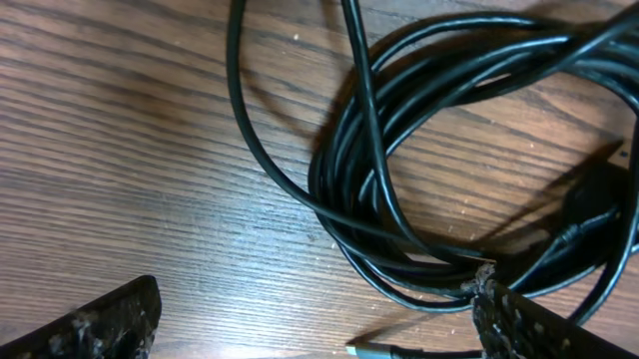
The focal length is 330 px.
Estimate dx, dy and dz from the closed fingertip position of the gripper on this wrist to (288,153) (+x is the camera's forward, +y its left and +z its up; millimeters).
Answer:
(28, 11, 44)

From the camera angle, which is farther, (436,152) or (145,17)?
(436,152)

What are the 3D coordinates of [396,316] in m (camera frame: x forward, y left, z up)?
(0.175, -0.041, -0.074)

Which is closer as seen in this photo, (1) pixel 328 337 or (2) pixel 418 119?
(2) pixel 418 119

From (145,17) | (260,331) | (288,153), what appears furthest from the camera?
(260,331)

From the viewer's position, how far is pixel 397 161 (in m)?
0.128

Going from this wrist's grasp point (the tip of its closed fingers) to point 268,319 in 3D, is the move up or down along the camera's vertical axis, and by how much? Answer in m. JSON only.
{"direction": "down", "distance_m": 0.039}

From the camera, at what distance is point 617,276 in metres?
0.129

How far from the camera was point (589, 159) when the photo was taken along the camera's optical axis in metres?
0.134

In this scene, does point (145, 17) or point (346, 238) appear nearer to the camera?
point (145, 17)

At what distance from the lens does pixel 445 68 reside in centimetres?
10.3

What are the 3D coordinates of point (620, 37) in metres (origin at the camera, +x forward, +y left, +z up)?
(0.099, -0.093, 0.044)

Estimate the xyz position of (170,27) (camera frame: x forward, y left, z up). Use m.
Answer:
(0.099, 0.046, 0.047)

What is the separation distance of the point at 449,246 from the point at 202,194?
107mm

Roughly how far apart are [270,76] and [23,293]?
153 mm

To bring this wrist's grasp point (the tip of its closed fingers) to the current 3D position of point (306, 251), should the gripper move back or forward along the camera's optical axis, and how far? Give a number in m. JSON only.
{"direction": "forward", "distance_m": 0.052}

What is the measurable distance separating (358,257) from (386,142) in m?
0.051

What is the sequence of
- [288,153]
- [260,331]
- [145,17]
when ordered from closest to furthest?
[145,17] < [288,153] < [260,331]

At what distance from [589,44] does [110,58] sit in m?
0.145

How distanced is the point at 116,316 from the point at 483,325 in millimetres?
96

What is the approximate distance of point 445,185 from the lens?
0.135 meters

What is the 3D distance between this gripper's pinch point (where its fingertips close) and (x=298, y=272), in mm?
60

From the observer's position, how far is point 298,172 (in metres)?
0.127

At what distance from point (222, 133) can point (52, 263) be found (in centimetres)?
10.1

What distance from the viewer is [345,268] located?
155mm

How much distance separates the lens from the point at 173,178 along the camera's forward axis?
0.124 metres

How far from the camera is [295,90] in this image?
111mm
